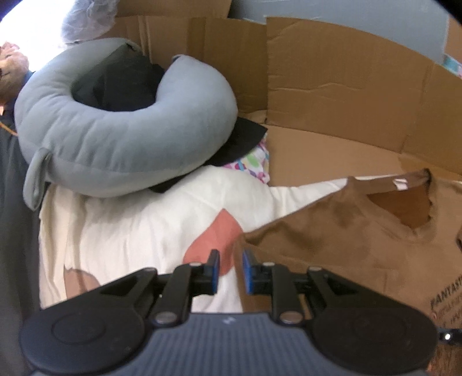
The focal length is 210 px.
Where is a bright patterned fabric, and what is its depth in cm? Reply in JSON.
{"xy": [254, 165], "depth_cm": 27.2}
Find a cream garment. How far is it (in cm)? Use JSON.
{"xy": [138, 226], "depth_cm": 19.1}
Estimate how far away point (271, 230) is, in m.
0.21
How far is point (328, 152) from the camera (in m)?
0.34
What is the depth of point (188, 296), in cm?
7.7
